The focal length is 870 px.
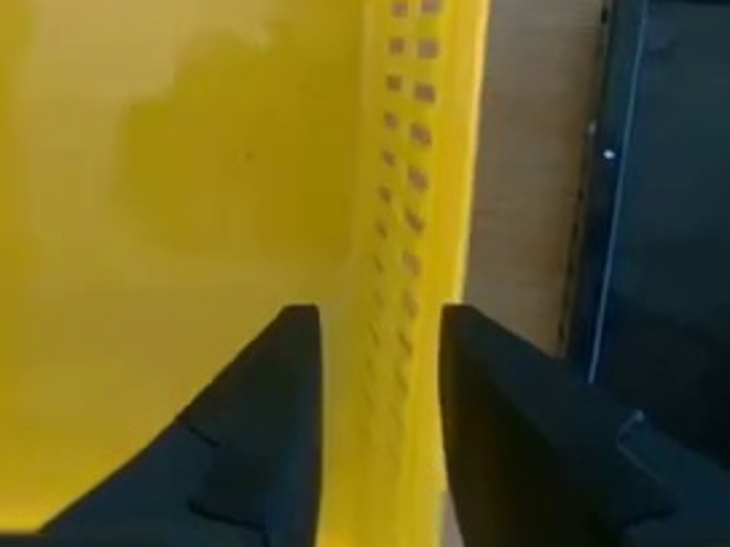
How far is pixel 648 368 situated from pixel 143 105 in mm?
127

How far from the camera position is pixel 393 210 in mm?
161

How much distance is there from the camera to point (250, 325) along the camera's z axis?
0.20 metres

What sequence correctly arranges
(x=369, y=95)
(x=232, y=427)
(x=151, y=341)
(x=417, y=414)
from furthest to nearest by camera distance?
1. (x=151, y=341)
2. (x=369, y=95)
3. (x=417, y=414)
4. (x=232, y=427)

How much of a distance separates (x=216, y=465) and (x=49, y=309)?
5.78 inches

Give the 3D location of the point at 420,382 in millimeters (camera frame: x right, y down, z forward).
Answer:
(8, 17, 143)

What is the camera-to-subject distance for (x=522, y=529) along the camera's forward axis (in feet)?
0.26

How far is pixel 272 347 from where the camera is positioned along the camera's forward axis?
89 mm

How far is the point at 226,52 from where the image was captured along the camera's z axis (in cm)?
18.2

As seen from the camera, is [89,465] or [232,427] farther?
[89,465]

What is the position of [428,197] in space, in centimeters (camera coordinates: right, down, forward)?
(0.9, -1.2, 13.4)

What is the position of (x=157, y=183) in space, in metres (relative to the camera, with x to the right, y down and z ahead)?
(-0.047, -0.020, 0.191)

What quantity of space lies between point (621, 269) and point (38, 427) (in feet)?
0.46

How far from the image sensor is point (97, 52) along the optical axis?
0.18 meters

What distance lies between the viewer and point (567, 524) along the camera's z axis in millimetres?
69

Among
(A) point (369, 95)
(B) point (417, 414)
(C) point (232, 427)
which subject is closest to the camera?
(C) point (232, 427)

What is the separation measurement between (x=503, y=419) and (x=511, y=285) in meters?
0.12

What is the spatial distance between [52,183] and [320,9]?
0.236ft

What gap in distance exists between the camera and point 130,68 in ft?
0.60

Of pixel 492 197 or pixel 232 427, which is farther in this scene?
pixel 492 197

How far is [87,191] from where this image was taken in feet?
0.63

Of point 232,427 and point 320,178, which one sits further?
point 320,178

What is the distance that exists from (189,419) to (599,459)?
0.107 ft
